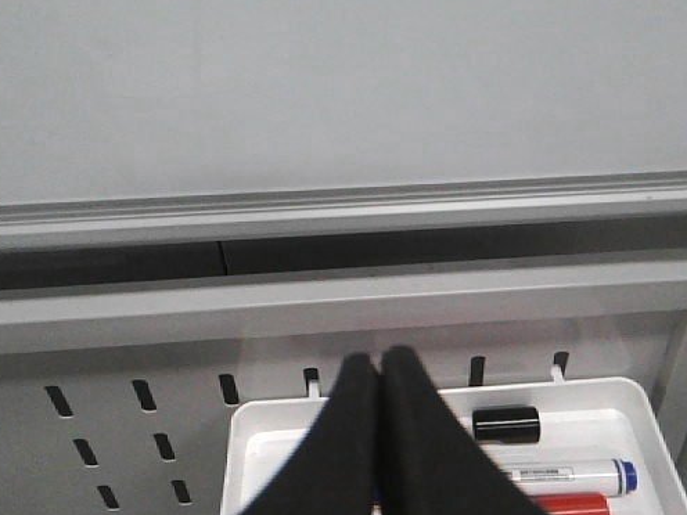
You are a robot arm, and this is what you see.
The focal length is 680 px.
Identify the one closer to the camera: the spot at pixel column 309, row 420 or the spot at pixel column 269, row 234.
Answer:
the spot at pixel column 269, row 234
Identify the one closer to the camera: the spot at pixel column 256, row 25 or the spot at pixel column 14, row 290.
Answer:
the spot at pixel column 256, row 25
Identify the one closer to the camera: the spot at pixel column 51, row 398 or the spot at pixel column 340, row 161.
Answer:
the spot at pixel column 340, row 161
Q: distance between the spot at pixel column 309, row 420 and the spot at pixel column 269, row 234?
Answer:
approx. 12.4 centimetres
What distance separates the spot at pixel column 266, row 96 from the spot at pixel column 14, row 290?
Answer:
approx. 14.5 centimetres
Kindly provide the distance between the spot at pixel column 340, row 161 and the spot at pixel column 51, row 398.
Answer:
approx. 19.5 centimetres
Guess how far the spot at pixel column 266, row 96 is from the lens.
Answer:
approx. 22.4 centimetres
